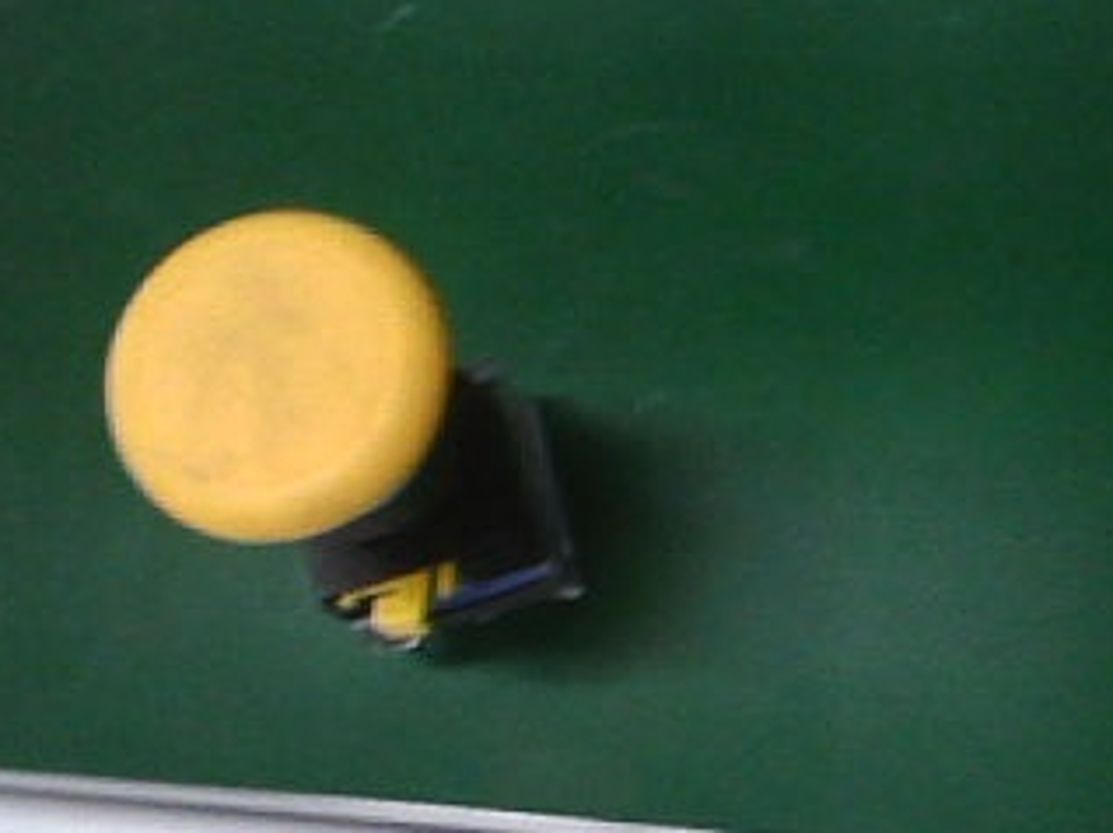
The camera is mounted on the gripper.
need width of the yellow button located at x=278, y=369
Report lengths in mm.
37
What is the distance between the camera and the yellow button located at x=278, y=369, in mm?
183
